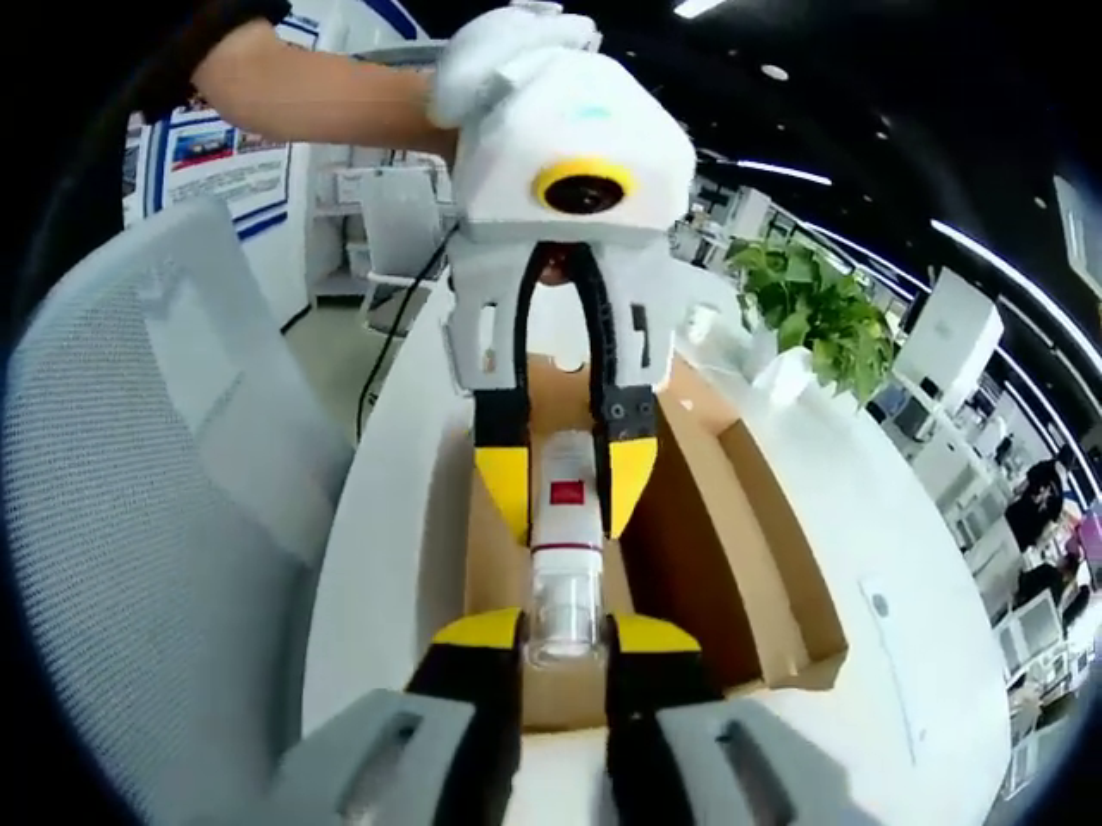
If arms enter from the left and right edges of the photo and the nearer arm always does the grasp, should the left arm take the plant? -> no
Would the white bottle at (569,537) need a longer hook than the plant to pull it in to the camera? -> no
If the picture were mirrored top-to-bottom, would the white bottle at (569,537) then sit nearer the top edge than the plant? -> yes
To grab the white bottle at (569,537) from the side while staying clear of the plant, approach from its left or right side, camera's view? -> left
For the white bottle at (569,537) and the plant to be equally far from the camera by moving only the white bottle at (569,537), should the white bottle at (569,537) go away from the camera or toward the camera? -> away from the camera
